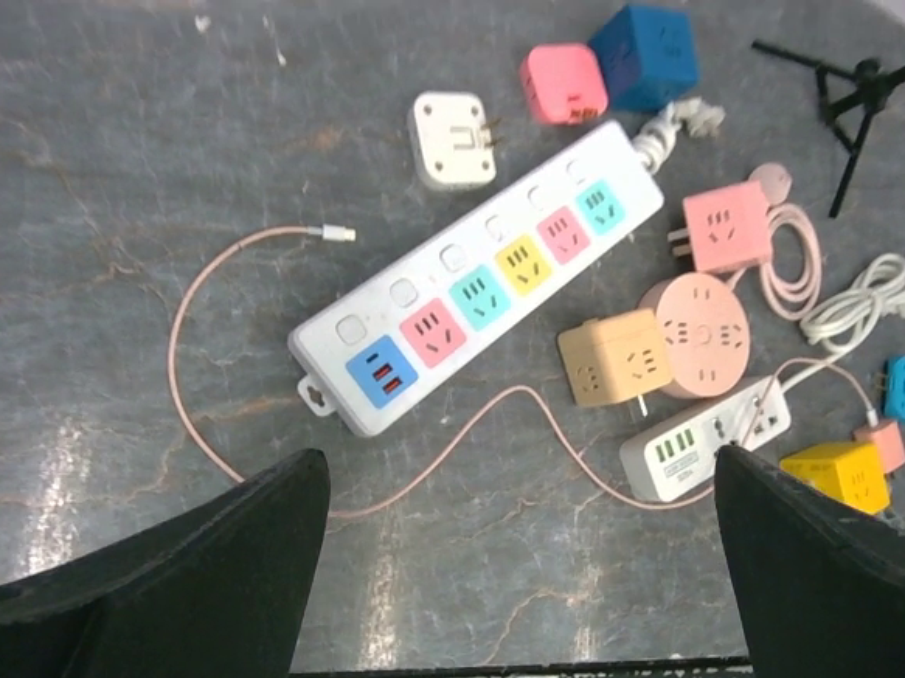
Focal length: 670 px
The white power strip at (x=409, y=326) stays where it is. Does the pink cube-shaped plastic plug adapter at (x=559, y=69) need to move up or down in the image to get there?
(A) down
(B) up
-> (A)
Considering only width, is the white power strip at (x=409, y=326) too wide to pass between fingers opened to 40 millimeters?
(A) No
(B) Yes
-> (B)
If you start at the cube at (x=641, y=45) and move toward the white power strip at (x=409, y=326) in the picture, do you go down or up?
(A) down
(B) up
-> (A)
